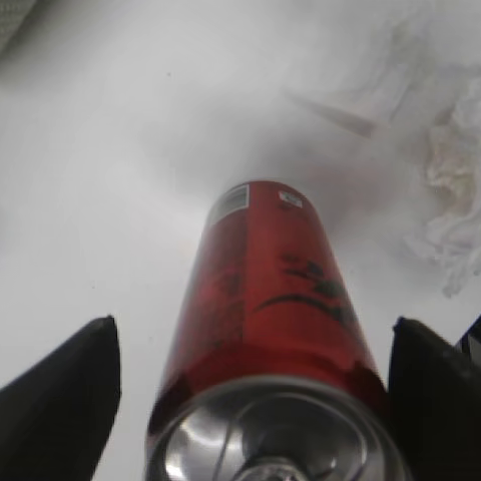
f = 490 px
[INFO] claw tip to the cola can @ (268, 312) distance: 17 millimetres.
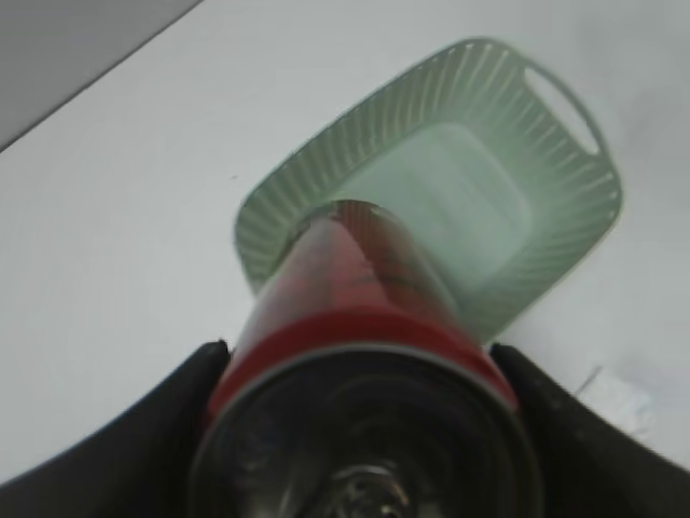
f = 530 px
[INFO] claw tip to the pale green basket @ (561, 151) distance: 304 millimetres.
